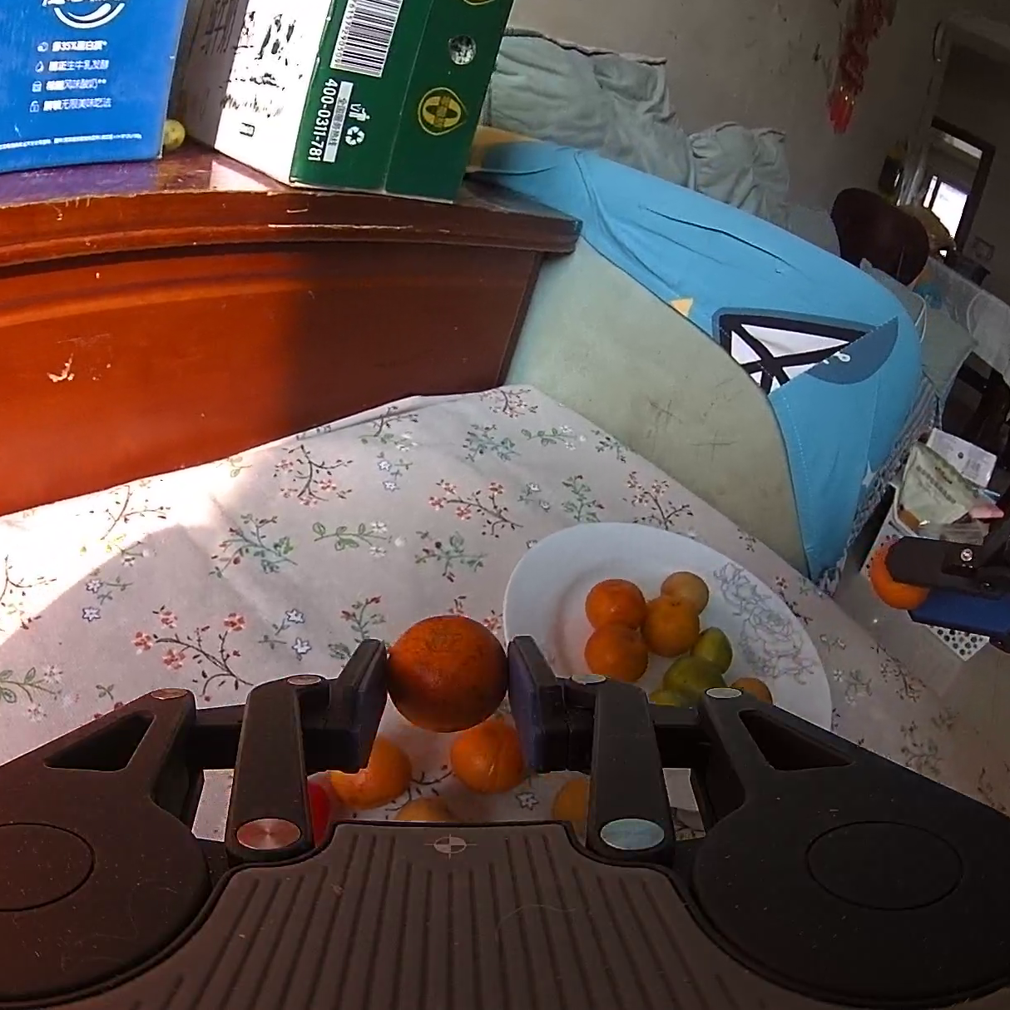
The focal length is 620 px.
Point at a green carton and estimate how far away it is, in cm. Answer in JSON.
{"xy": [383, 54], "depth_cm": 27.1}
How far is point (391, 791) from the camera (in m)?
0.21
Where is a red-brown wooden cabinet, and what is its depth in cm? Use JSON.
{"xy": [217, 345], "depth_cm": 34.0}
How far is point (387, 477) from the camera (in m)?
0.40
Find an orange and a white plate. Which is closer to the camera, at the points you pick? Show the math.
Orange: at (446, 671), depth ≈ 14.7 cm
White plate: at (551, 586), depth ≈ 34.1 cm
Compare the depths: 14.7 < 34.1
Answer: orange
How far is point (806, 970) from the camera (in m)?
0.03
